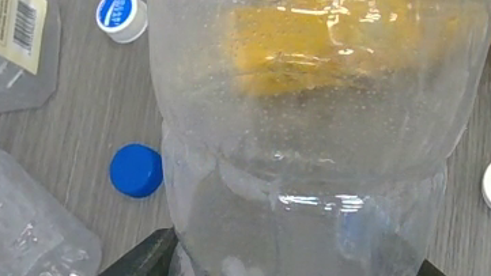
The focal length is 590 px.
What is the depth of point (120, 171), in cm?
33.8
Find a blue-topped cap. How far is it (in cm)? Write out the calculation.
Pixel: (133, 170)
Edge pixels: (125, 194), (148, 147)
Apparent size = sqrt((148 - 125)^2 + (194 - 147)^2) = 52 px
Real size: about 2.9 cm
Depth = focal length * real size / apparent size = 590 * 2.9 / 52 = 32.9 cm
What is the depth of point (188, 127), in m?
0.090
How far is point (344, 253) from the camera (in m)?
0.089
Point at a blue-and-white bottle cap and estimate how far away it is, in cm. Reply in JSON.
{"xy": [121, 11], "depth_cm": 36.2}
